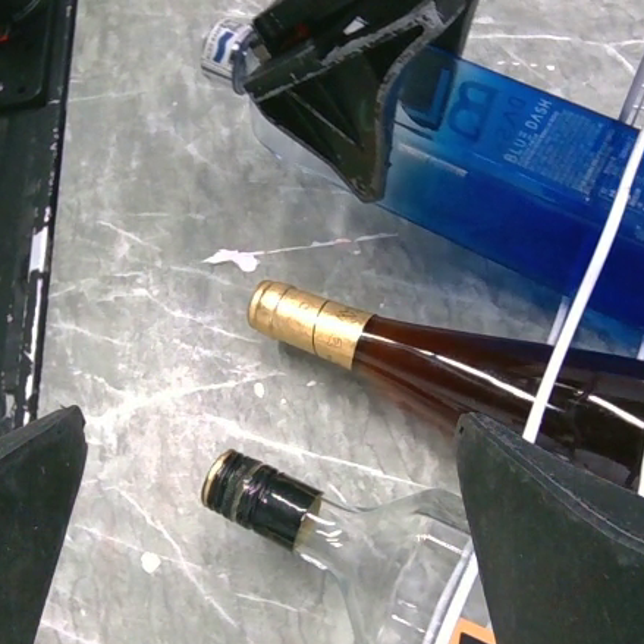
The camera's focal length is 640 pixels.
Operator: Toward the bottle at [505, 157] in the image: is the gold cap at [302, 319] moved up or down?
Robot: up
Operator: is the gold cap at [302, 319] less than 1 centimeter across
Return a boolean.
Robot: false
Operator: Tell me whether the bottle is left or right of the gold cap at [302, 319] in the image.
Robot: right
